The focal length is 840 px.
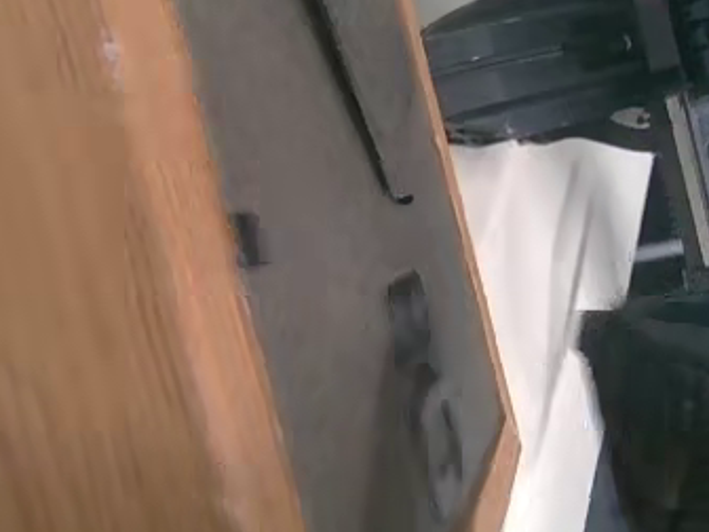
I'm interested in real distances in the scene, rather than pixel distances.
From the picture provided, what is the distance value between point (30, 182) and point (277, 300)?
0.027 meters

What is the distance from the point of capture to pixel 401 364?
0.358 ft

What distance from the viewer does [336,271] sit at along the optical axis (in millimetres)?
95

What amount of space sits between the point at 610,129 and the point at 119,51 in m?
0.185

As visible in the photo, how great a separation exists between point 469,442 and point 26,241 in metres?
0.092

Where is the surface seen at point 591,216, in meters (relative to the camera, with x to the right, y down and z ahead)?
(0.097, -0.021, 0.358)

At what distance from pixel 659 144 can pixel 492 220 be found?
55 mm

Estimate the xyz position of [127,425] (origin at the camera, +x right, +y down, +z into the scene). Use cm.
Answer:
(-1.5, 1.1, 5.5)

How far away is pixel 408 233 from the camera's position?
0.416 ft

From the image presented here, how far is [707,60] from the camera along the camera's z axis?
200 mm

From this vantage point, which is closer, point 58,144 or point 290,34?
point 58,144

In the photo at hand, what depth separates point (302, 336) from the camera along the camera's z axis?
80mm

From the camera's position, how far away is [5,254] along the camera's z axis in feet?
0.183

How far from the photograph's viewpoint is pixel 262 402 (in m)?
0.061

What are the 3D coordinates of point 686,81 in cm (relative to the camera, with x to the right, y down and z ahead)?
(7.6, -4.3, 20.2)

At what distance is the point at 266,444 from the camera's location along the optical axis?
6.0cm

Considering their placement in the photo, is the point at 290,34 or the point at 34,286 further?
the point at 290,34

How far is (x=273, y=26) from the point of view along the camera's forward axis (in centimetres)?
9.5

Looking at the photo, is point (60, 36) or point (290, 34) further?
point (290, 34)

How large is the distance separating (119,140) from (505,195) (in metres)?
0.224

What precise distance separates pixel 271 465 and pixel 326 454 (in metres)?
0.019
